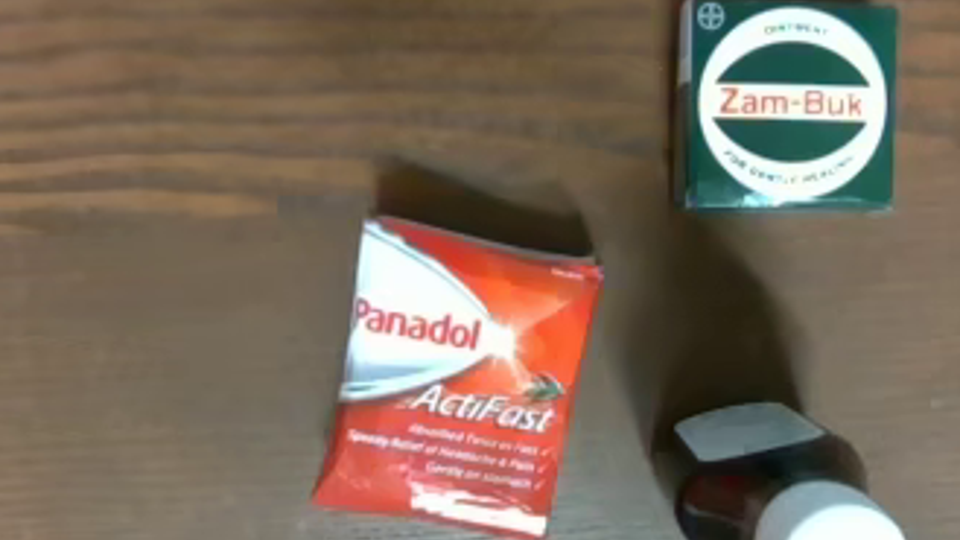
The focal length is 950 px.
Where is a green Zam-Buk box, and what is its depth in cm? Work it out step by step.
Pixel: (786, 62)
Opposite edges: (679, 101), (892, 108)
Span in the image = √((892 - 679)² + (108 - 101)²) = 213 px
Real span ≈ 6.4 cm
Distance from the camera = focal length · real span / span in the image = 950 · 6.4 / 213 = 28.5 cm
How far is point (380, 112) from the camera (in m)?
0.301
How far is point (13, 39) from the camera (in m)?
0.294
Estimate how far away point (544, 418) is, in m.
0.273
